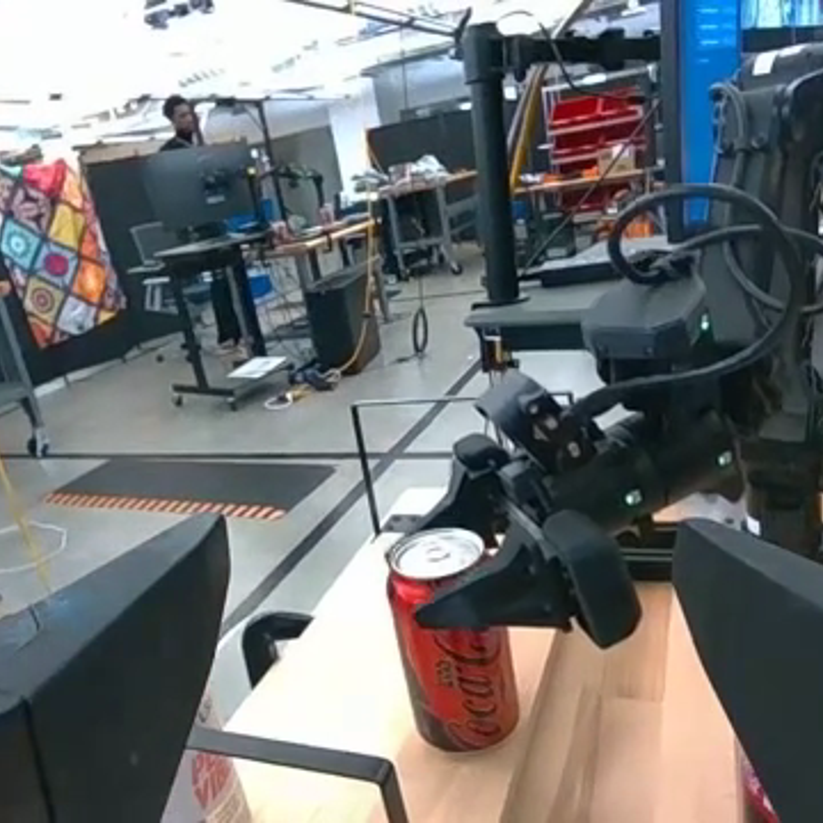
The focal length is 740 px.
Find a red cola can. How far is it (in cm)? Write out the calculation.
Location: (453, 659)
Edges: (428, 530), (477, 749)
Size in the image = √((477 − 428)² + (749 − 530)²) = 224 px
Actual size ≈ 13.4 cm
Distance = focal length × actual size / size in the image = 740 × 13.4 / 224 = 44.3 cm
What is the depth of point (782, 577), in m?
0.08
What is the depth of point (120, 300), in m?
5.52
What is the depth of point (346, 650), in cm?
56.1
